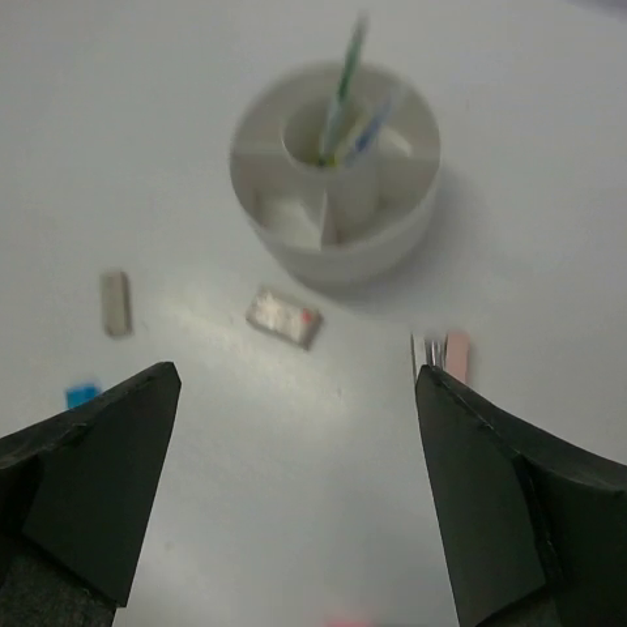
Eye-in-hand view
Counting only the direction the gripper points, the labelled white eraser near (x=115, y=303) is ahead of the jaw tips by 19.6 centimeters.
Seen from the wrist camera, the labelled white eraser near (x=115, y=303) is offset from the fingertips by 16.1 centimeters left.
